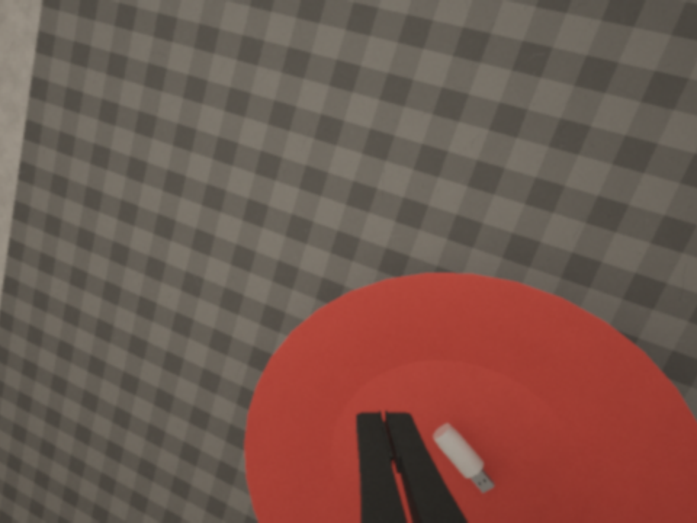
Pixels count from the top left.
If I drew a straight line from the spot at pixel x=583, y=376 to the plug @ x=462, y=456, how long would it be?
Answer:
It's about 7.8cm.
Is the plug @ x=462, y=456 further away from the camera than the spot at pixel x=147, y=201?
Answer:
no
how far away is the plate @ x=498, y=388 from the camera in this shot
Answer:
That's 26.5cm.
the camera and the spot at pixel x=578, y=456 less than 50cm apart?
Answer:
yes
